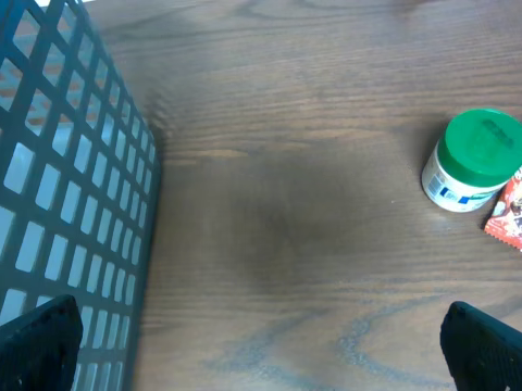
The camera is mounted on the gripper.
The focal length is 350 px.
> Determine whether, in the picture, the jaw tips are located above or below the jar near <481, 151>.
below
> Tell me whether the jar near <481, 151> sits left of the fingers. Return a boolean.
false
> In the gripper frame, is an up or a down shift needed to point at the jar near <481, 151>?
down
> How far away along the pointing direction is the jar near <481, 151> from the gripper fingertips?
about 20.4 centimeters
